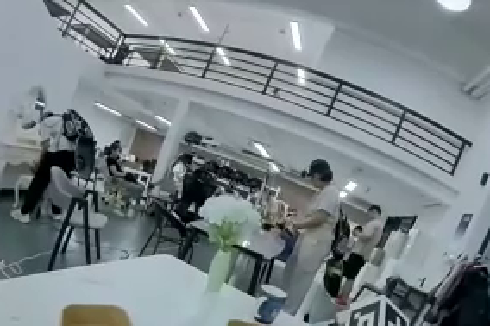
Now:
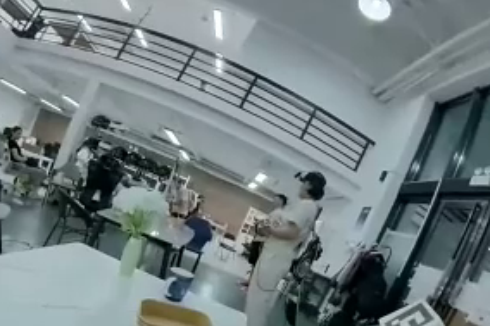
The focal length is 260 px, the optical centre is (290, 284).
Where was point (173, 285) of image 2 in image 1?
[264, 305]
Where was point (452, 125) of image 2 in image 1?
out of view
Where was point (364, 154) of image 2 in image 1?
[461, 156]
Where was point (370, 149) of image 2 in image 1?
[466, 150]
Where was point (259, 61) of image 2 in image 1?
[342, 67]
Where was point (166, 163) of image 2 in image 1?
[257, 175]
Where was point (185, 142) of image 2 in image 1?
[274, 154]
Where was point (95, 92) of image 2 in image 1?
[186, 110]
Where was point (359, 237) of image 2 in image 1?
[460, 247]
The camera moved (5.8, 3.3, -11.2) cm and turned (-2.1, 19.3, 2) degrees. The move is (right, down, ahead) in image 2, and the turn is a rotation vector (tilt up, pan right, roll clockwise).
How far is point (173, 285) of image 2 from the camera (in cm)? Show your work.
Same point in image 1: (264, 305)
Lens distortion: too large to triangulate
Depth ≈ 73.0 cm
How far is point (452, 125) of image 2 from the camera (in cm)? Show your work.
Same point in image 1: out of view, so can't triangulate
Depth ≈ 332.3 cm
